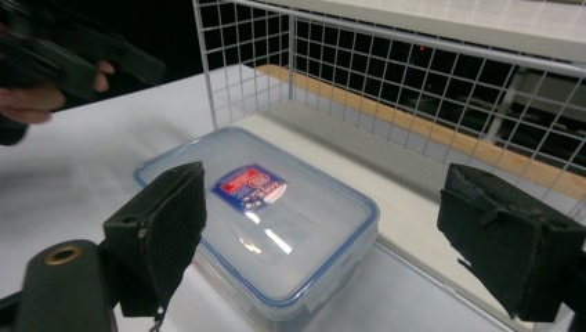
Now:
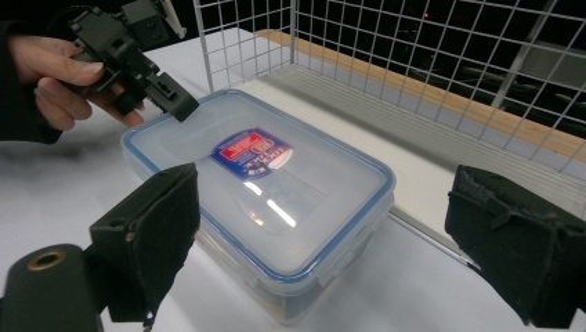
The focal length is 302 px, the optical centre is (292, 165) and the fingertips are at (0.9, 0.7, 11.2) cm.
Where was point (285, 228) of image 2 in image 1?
[278, 258]
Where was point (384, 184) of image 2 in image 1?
[370, 216]
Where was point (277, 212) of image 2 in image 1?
[271, 242]
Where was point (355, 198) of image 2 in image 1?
[343, 229]
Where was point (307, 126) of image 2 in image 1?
[301, 162]
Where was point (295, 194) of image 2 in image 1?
[287, 226]
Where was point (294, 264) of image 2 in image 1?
[285, 290]
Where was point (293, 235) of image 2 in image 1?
[286, 264]
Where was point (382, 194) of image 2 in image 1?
[367, 225]
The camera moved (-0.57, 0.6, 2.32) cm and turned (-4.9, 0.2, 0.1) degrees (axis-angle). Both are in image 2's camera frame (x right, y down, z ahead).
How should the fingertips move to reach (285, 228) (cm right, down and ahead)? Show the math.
In image 1: (278, 258)
Lens distortion: small
Without the rotation = (278, 258) rotated by (4.9, -0.2, -0.1) degrees = (277, 230)
Shift in x = 277 - 285 = -8 px, too small to triangulate
Depth by eye ≈ 17.4 cm
Right of the camera = (x - centre x) · depth / focal length = (285 - 292) · 17.4 / 302 = -0.4 cm
Down from the camera = (y - centre y) · depth / focal length = (228 - 165) · 17.4 / 302 = 3.6 cm
Offset = (right, down, depth) - fingertips = (-0.4, 3.6, 17.4) - (0.9, 0.7, 11.2) = (-1.3, 2.9, 6.2) cm
Is that point where the fingertips would close? no
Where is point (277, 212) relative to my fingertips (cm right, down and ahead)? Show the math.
In image 1: (271, 242)
Lens distortion: small
Without the rotation = (271, 242) rotated by (4.9, -0.2, -0.1) degrees = (270, 215)
Shift in x = 270 - 277 = -7 px, too small to triangulate
Depth by eye ≈ 18.3 cm
Right of the camera = (x - centre x) · depth / focal length = (277 - 292) · 18.3 / 302 = -0.9 cm
Down from the camera = (y - centre y) · depth / focal length = (212 - 165) · 18.3 / 302 = 2.8 cm
Offset = (right, down, depth) - fingertips = (-0.9, 2.8, 18.3) - (0.9, 0.7, 11.2) = (-1.8, 2.1, 7.1) cm
Is that point where the fingertips would close? no
